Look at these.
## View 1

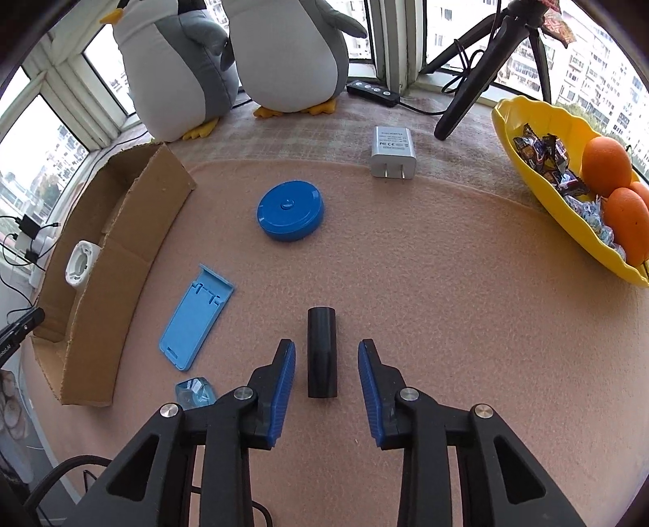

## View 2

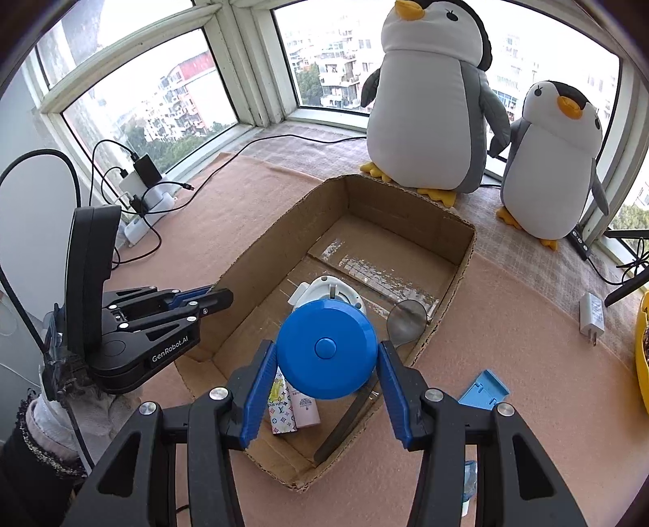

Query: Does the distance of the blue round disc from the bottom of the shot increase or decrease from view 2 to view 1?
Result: increase
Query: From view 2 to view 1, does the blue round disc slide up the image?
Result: yes
